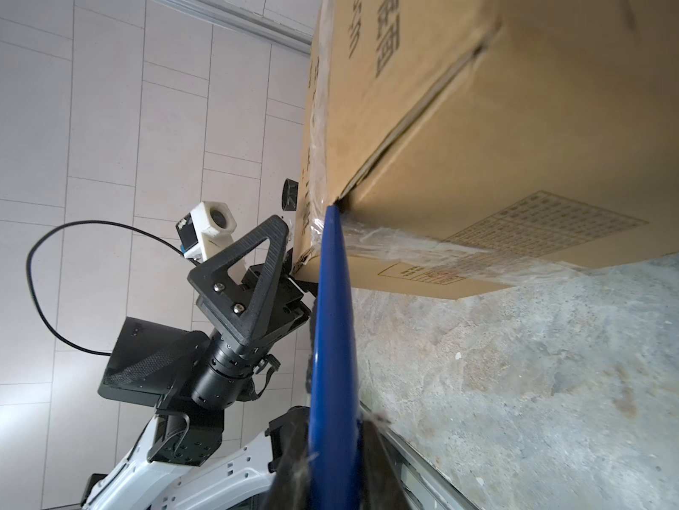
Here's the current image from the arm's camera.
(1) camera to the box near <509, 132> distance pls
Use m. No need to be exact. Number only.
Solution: 0.07
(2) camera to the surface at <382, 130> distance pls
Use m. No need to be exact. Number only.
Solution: 0.08
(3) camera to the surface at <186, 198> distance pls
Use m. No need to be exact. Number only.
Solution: 0.66
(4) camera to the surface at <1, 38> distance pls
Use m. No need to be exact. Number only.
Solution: 0.55
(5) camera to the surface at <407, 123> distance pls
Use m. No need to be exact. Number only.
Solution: 0.07
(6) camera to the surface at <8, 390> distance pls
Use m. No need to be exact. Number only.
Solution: 0.53
